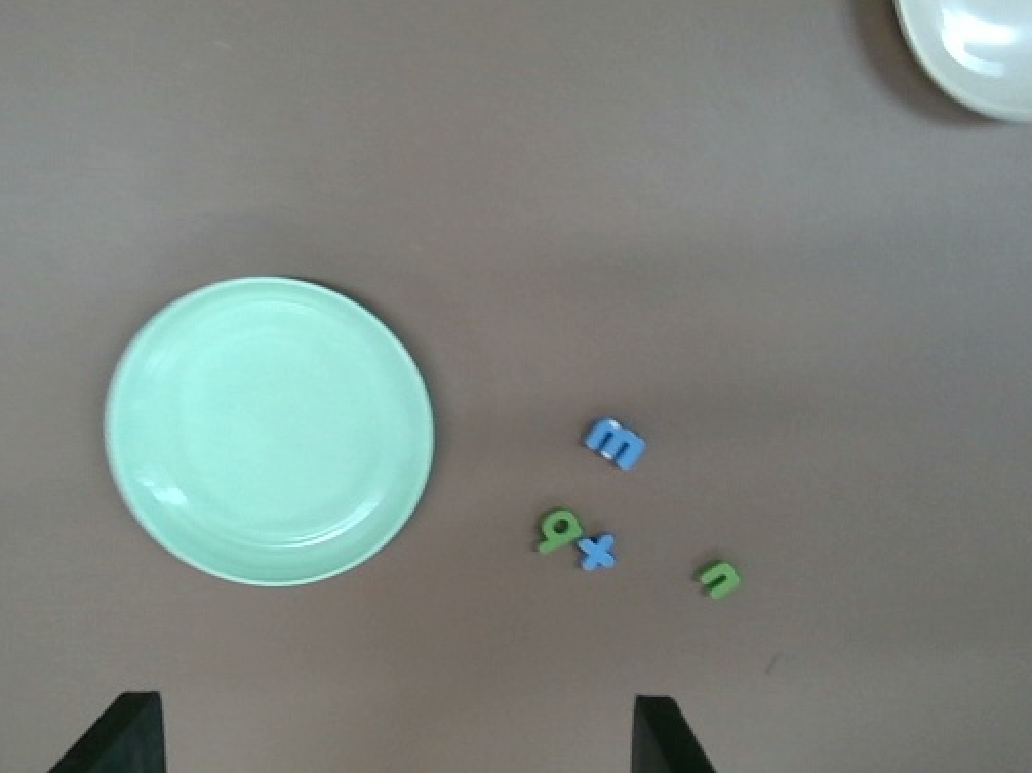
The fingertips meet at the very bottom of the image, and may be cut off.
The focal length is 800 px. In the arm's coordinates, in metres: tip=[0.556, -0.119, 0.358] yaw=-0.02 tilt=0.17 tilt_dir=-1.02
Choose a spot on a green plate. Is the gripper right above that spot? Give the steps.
Green plate: at (269, 411)
Going straight down, the gripper lands at: (378, 407)
Gap right in the image ≈ -0.070 m
Gap up in the image ≈ 0.001 m
Image right, in the arm's axes = (cos(yaw), sin(yaw)) = (cos(-0.02), sin(-0.02)) = (1.000, -0.020)
Image up, in the arm's axes = (-sin(yaw), cos(yaw)) = (0.020, 1.000)
Move = gap right * image right + gap up * image up = -0.070 * (1.000, -0.020) + 0.001 * (0.020, 1.000) = (-0.070, 0.002) m
New position = tip + move = (0.556, -0.119) + (-0.070, 0.002) = (0.486, -0.117) m
Distance to move = sqrt((-0.070)^2 + 0.002^2) = 0.070 m
Lined up (within 0.02 m)? 0.070 >= 0.02, so no
